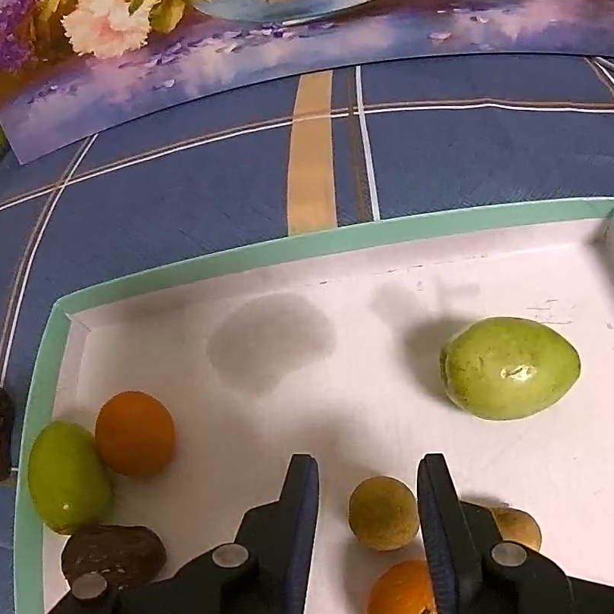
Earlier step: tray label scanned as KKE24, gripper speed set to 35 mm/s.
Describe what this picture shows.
A black two-fingered gripper reaches into a white tray with a green rim holding green, orange and brown fruits, set on a blue striped cloth beside a floral painting.

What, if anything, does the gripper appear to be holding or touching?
A small round yellowish-brown fruit appears between its fingers, but it isn't clear whether they are gripping it.

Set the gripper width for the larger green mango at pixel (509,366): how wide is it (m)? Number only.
0.038

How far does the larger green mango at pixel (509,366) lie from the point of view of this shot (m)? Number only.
0.155

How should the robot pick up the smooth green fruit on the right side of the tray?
Close the fingers gently around its middle so that it isn't bruised and doesn't slip.

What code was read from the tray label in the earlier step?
The tray label was scanned as KKE24.

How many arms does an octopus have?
An octopus has eight arms.

